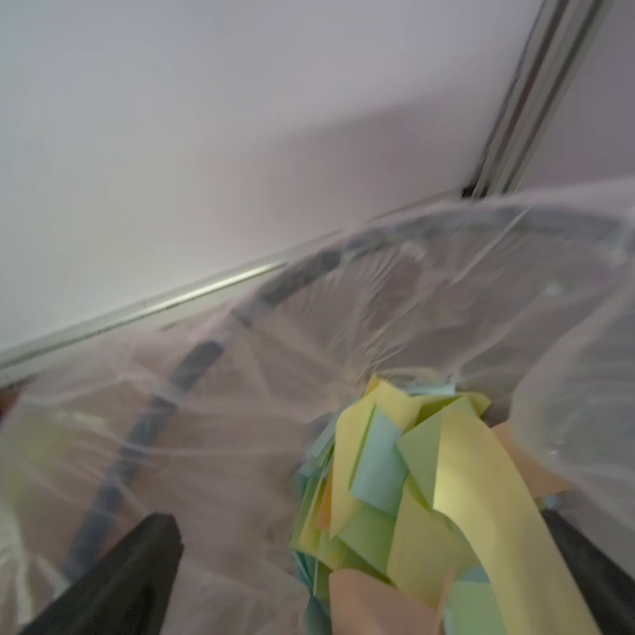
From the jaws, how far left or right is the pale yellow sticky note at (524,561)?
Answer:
Something like 4.1 centimeters to the right.
